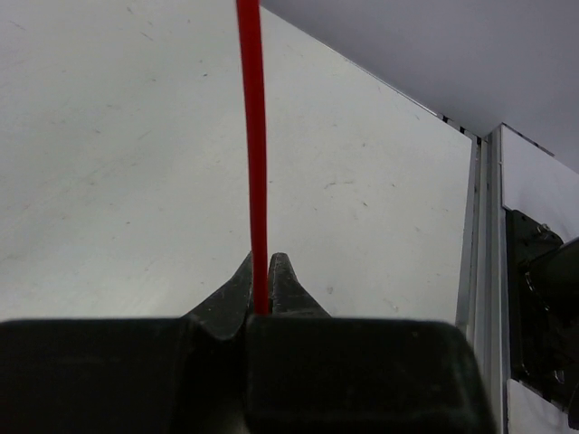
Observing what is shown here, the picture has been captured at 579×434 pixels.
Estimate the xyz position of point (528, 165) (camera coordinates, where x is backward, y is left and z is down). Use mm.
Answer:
(-491, -344, -77)

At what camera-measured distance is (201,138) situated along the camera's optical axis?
0.297m

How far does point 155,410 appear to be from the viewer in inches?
1.27

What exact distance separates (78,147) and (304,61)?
0.285 meters

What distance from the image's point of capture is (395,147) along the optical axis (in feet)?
1.308

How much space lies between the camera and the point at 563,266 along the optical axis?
30.7cm

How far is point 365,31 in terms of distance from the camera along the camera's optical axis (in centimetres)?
50.3

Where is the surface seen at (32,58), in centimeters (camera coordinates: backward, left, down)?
(-27.7, 19.8, -12.8)

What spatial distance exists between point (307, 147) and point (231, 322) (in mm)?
281

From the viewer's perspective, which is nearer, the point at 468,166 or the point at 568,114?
the point at 468,166

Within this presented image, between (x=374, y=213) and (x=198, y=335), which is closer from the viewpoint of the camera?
(x=198, y=335)

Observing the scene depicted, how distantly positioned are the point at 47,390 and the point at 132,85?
31.9 cm

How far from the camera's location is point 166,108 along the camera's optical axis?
0.986 ft

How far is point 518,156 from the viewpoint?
49.5cm

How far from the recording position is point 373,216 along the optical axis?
321mm

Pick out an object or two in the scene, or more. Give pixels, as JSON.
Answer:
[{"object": "cord", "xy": [255, 154]}]

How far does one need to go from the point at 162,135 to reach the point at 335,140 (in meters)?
0.171

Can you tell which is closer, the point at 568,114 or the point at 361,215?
the point at 361,215
